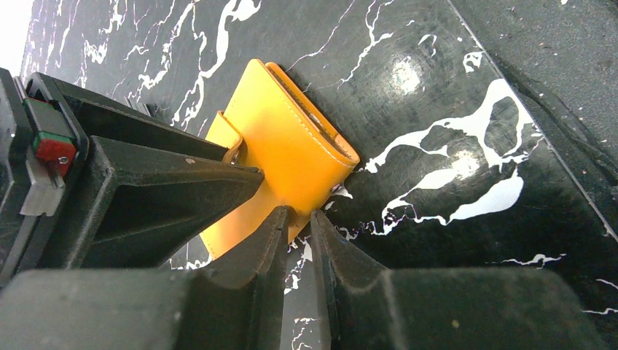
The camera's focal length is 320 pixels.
which is nearer, pixel column 149, row 211 or pixel column 209, row 246
Answer: Pixel column 149, row 211
Calculate the distance from pixel column 372, row 56 to pixel column 149, row 211. (in centimeters)
Answer: ~10.7cm
What distance separates pixel column 81, row 226 from pixel column 209, row 246? (in centimeters)
Answer: ~10.4cm
I'd like the distance from the camera to pixel column 372, row 56. (in centimeters)
Answer: ~13.0cm
Could you check which is nearer to the camera, pixel column 18, row 205 or pixel column 192, row 33?
Answer: Pixel column 18, row 205
In this picture, how far from the camera is pixel column 81, row 226? (in centimeters)
Answer: ~8.7cm
the depth at pixel column 212, row 250? (in centimeters)
Answer: ~18.5cm
Using depth, how far is pixel column 212, row 250 from pixel column 192, row 33? (in centimeters)
Answer: ~14.5cm
